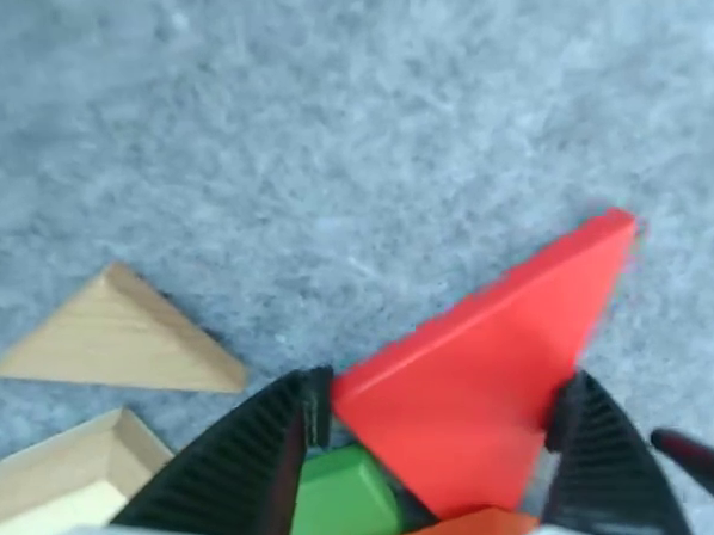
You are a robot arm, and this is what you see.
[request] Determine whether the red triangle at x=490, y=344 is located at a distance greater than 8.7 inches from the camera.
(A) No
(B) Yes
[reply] (A)
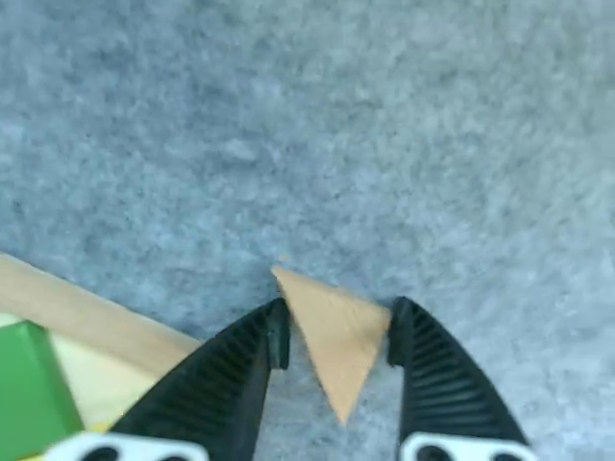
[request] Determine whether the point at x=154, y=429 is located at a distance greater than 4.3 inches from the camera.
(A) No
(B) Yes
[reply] (A)
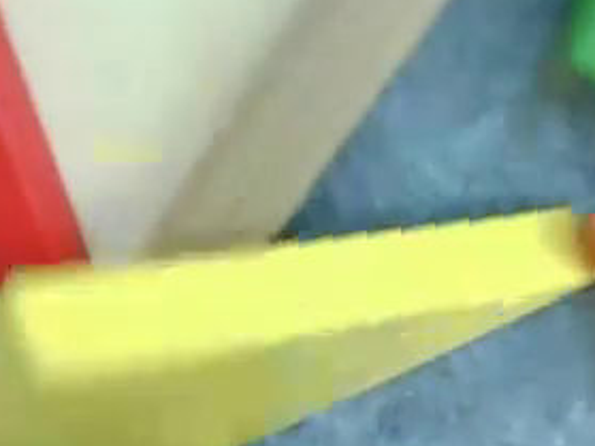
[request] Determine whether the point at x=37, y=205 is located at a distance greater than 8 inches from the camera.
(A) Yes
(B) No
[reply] (B)
